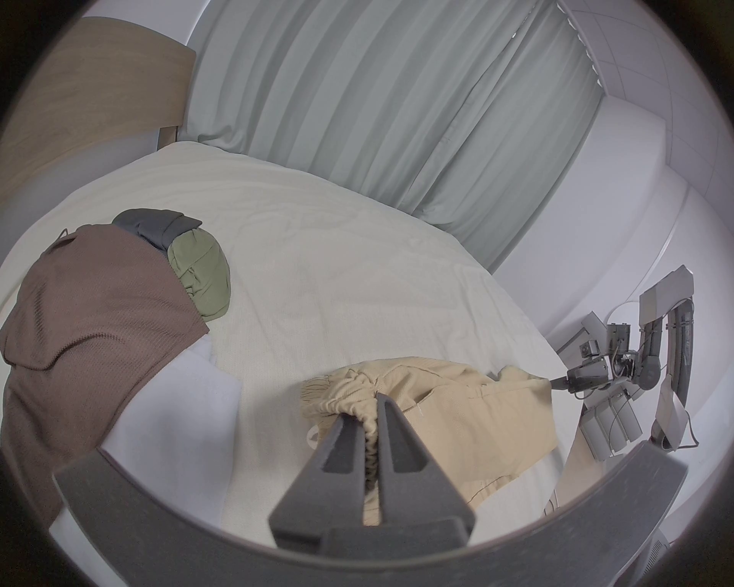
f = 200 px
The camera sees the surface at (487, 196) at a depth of 1.319 meters.
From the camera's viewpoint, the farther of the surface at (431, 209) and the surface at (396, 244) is the surface at (431, 209).
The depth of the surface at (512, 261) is 1.754 meters.
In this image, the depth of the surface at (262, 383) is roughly 0.186 meters.
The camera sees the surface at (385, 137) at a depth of 0.924 meters.
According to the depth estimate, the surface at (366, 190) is 1.145 meters from the camera.
